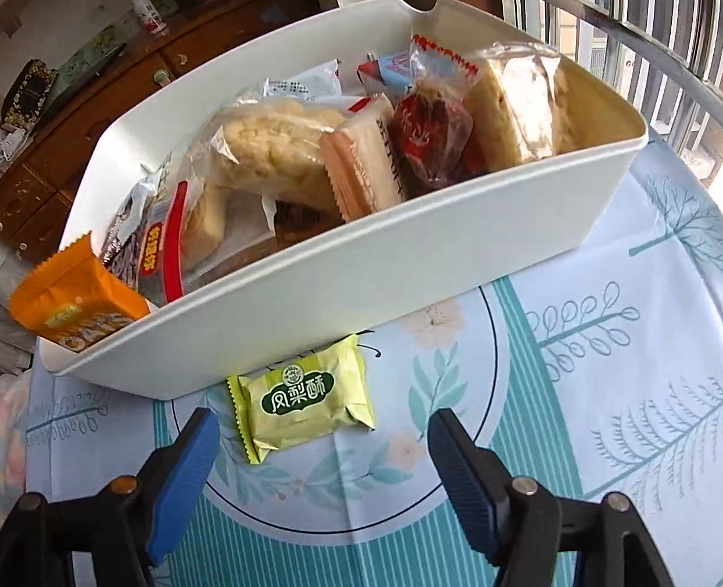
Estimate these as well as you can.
(1) How far away does pixel (378, 287) sit from the point where this was shot, in cm? Just the number.
Solution: 15
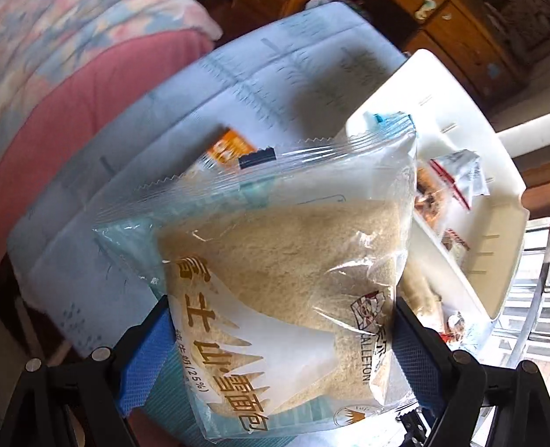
(2) How far away does pixel (410, 276) sit from the point where this was shot, in cm? Just the number.
Solution: 25
